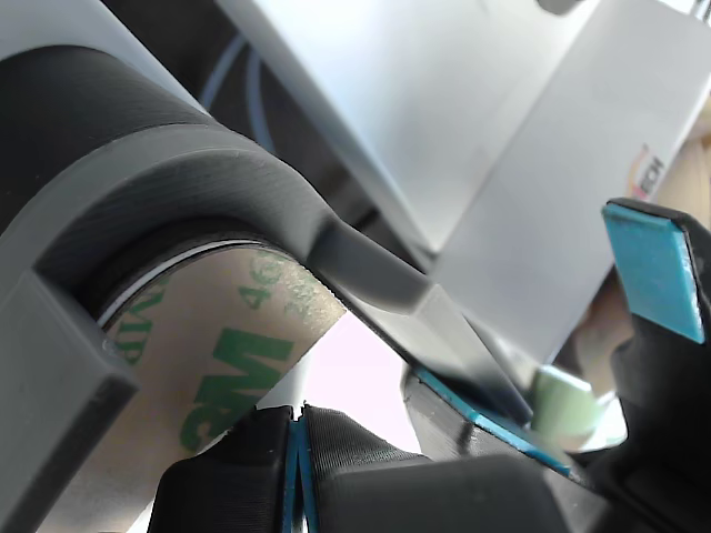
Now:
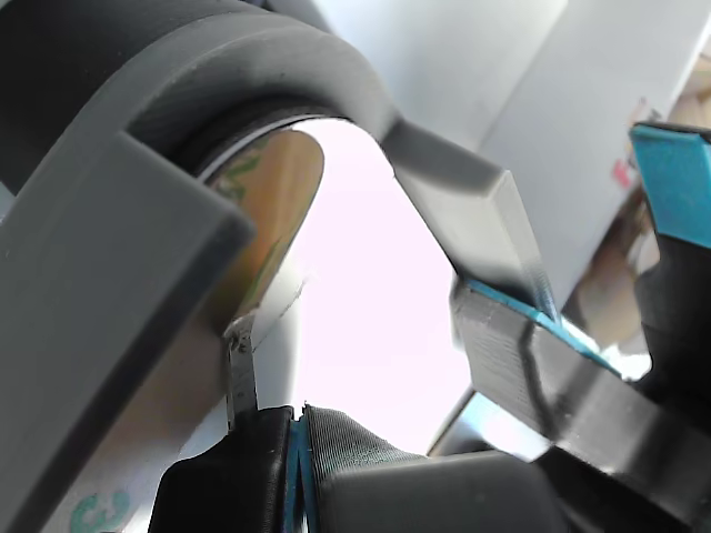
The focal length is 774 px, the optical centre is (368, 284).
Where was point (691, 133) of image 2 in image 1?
[662, 218]
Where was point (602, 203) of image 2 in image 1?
[599, 254]
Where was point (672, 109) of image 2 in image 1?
[676, 155]
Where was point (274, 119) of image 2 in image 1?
[180, 251]
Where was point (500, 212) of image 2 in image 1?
[431, 324]
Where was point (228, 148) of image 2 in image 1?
[133, 282]
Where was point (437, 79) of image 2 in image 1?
[432, 125]
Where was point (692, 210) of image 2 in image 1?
[663, 295]
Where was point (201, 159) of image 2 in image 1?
[107, 295]
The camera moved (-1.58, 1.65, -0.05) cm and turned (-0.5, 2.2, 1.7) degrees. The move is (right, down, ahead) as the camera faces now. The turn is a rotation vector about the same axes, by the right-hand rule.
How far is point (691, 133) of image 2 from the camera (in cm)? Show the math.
In image 1: (662, 218)
Lens distortion: too large to triangulate
Estimated depth: about 15.3 cm
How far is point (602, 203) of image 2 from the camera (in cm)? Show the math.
In image 1: (599, 254)
Lens distortion: too large to triangulate
Estimated depth: about 31.8 cm
